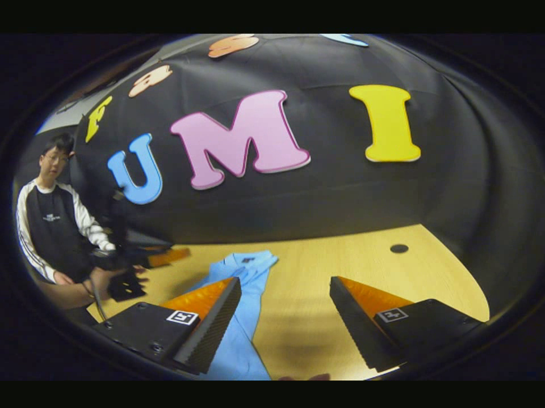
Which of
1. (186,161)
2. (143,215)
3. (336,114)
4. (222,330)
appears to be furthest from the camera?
(143,215)

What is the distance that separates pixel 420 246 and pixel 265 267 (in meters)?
0.50

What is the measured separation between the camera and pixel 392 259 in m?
0.36

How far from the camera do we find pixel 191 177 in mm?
501

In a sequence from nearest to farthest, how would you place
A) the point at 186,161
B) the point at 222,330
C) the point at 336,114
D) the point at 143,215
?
the point at 222,330 < the point at 336,114 < the point at 186,161 < the point at 143,215

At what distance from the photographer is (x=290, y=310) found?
305 millimetres

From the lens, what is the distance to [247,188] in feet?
1.67

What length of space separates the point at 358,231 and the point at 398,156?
13.11 inches

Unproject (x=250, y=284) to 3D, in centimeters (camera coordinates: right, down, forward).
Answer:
(-6.5, 25.0, 42.2)

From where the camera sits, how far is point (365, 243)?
479mm

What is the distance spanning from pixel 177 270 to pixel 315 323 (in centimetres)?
60.2

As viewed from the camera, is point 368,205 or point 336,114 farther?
point 368,205

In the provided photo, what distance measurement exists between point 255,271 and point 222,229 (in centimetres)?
25.0

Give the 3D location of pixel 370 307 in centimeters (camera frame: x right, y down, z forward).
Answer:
(5.9, 7.0, 7.1)

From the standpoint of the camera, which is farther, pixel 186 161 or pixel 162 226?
pixel 162 226

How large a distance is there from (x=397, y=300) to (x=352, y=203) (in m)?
0.45

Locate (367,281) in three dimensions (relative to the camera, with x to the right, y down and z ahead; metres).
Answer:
(0.222, 0.204, 0.315)

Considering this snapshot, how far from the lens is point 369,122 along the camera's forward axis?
0.33 metres

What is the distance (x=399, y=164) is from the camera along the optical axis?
371 mm

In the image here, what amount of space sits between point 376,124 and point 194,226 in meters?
0.75

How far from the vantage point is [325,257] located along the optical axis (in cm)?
47.7

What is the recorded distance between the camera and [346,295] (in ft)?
0.31
